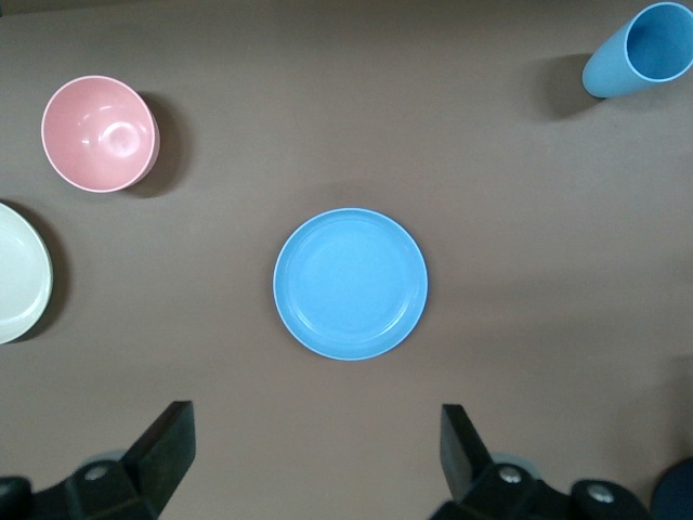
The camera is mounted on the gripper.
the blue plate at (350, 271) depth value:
0.56 m
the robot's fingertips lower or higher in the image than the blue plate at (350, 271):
Lower
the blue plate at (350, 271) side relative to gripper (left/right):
Right
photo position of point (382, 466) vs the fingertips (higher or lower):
Lower
